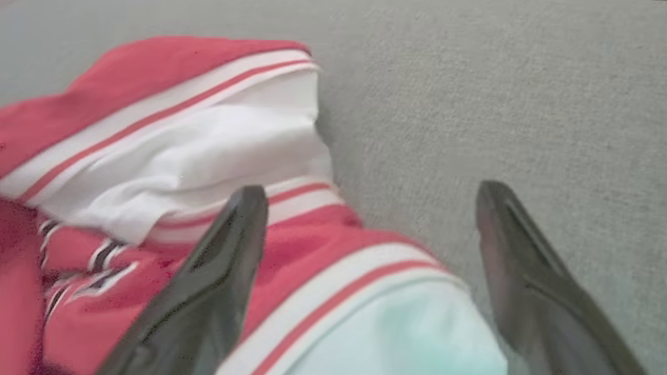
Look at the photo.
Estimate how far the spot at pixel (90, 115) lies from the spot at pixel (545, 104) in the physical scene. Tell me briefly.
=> Just about 214 millimetres.
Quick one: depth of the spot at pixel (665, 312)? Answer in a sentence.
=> The camera is 178 millimetres from the spot at pixel (665, 312).
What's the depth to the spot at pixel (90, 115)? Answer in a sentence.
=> It's about 233 millimetres away.
